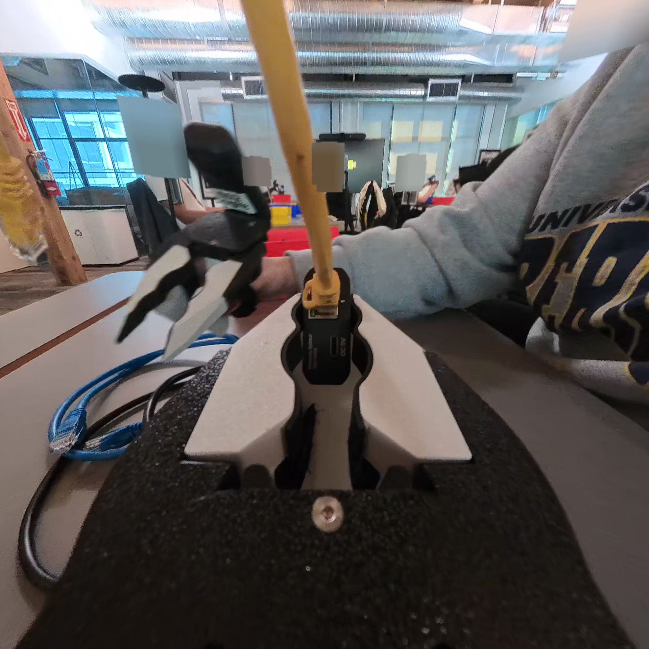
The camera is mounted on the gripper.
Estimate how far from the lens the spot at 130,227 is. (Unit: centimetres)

403.9 cm.

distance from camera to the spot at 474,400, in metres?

0.077 m.

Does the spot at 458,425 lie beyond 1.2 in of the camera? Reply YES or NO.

YES.

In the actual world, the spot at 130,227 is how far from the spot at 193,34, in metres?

2.699 m.

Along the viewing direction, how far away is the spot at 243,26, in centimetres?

321.1 cm.

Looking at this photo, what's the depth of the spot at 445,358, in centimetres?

31.0 cm.

